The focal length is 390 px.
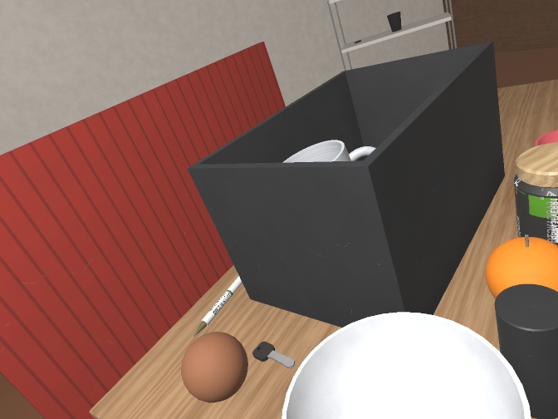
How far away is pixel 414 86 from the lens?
501mm

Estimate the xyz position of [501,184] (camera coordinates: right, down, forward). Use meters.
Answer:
(0.282, -0.032, 0.485)

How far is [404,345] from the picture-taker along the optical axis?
0.297 m

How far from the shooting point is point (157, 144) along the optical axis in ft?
2.660

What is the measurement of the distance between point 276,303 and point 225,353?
0.108m

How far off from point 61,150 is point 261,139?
0.412m

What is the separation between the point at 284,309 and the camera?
42.0cm

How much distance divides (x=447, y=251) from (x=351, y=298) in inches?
4.19

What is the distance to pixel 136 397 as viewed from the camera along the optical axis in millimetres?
384

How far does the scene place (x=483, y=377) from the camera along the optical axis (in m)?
0.252

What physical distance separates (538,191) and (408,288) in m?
0.140

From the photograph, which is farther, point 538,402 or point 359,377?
point 359,377

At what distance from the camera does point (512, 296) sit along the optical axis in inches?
9.18

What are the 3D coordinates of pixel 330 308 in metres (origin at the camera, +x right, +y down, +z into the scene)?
(0.048, 0.091, 0.363)

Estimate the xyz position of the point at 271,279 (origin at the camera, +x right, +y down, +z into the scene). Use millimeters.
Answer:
(-7, 72, 402)

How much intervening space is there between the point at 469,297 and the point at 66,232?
2.057 ft

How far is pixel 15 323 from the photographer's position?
62.6 cm

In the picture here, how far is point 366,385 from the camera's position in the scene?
0.296m

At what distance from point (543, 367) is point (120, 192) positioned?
0.707 meters
